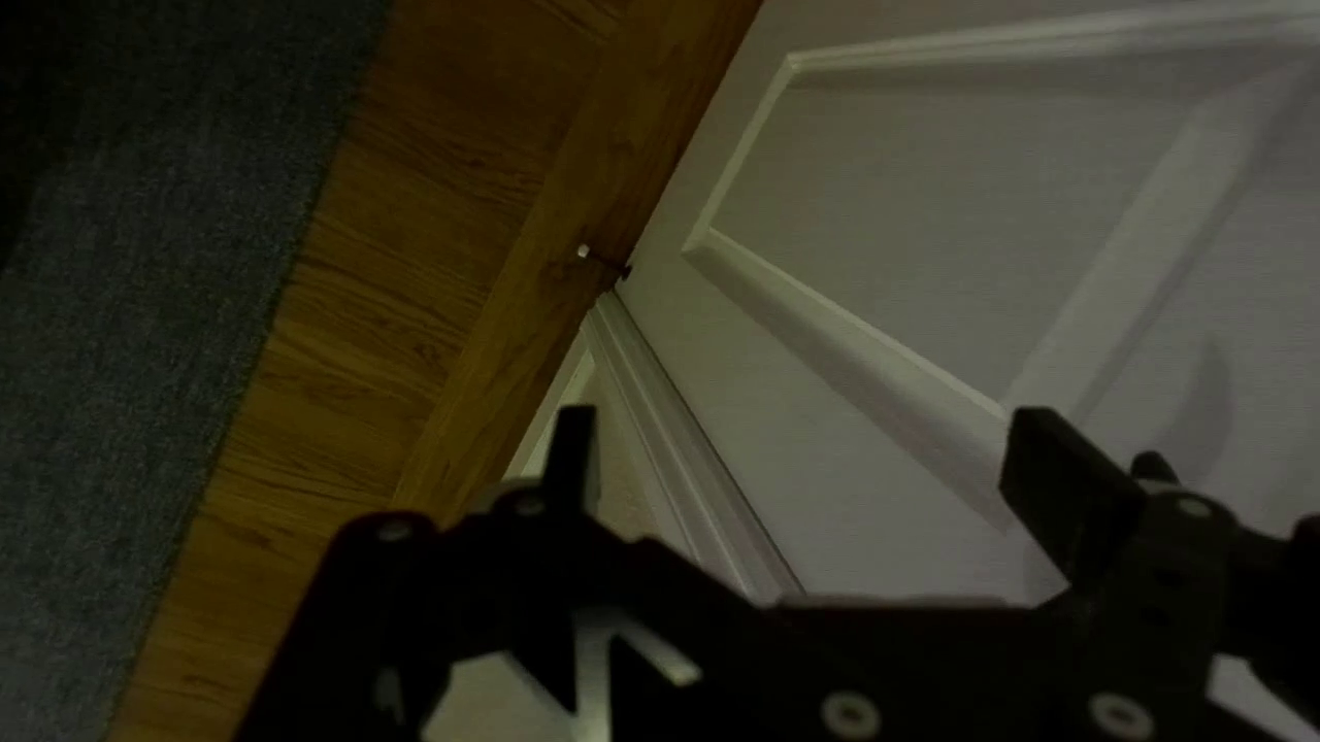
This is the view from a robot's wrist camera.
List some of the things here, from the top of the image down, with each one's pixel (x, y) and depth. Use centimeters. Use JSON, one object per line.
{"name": "dark gray carpet", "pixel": [165, 162], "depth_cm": 95.8}
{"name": "white panel door", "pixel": [889, 231], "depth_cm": 53.0}

